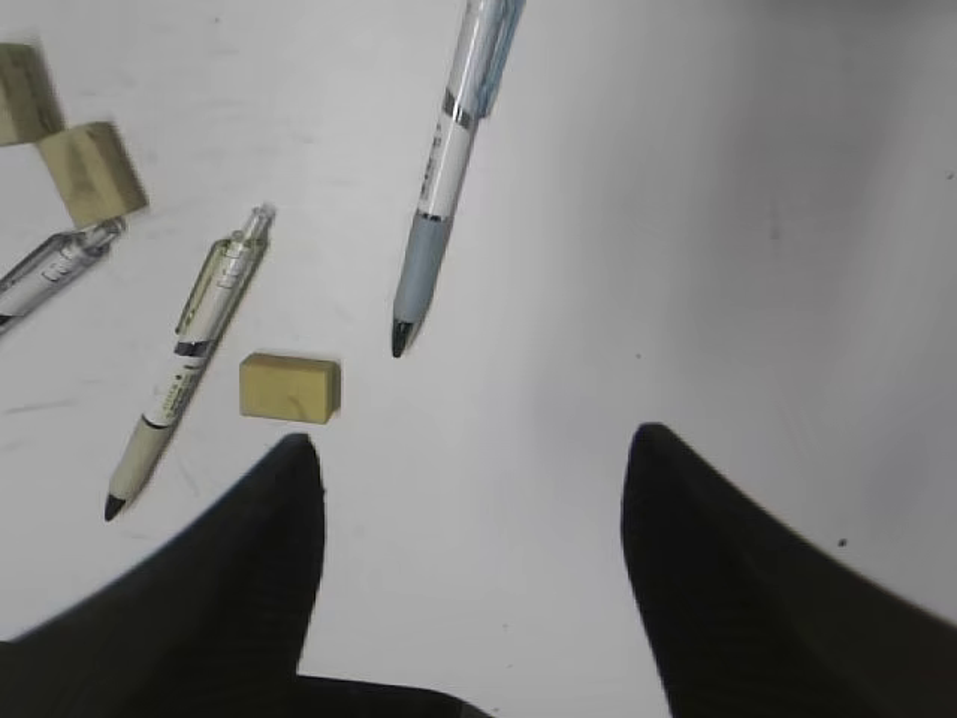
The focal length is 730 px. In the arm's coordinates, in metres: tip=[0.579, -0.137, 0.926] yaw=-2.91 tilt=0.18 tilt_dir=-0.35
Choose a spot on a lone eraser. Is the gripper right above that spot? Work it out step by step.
Lone eraser: at (290, 385)
Going straight down, the gripper lands at: (527, 271)
Error right in the image: about -0.084 m
Error up in the image: about -0.041 m
Image right, in the arm's axes = (cos(yaw), sin(yaw)) = (cos(-2.91), sin(-2.91)) = (-0.973, -0.230)
Image up, in the arm's axes = (-sin(yaw), cos(yaw)) = (0.230, -0.973)
Move = error right * image right + error up * image up = -0.084 * (-0.973, -0.230) + (-0.041) * (0.230, -0.973) = (0.072, 0.059) m
Target = tip + move = (0.579, -0.137) + (0.072, 0.059) = (0.651, -0.078) m
Distance to move = sqrt(0.072^2 + 0.059^2) = 0.093 m
Lined up (within 0.02 m)? 0.093 >= 0.02, so no
